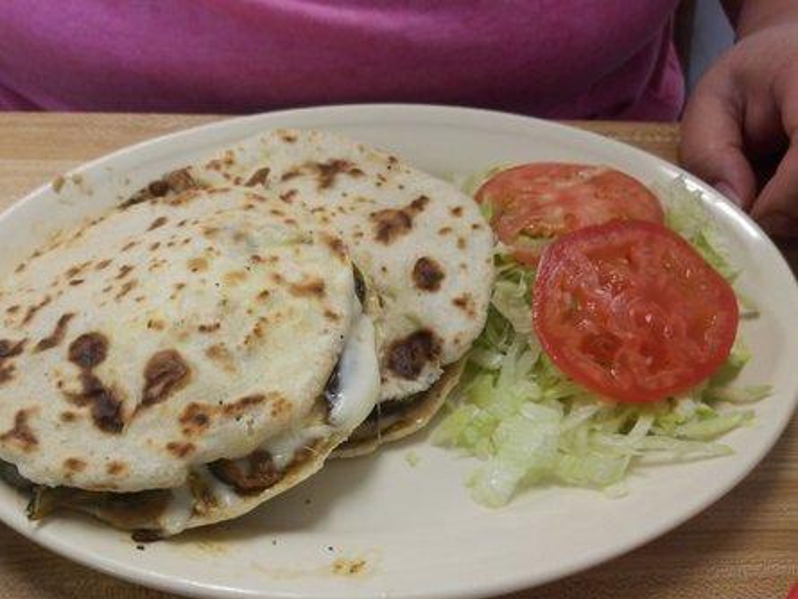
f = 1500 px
object width the shredded lettuce:
4 in.
width across the tomato slice at 632,311:
3 in.
the shredded lettuce depth from viewpoint:
19 in.
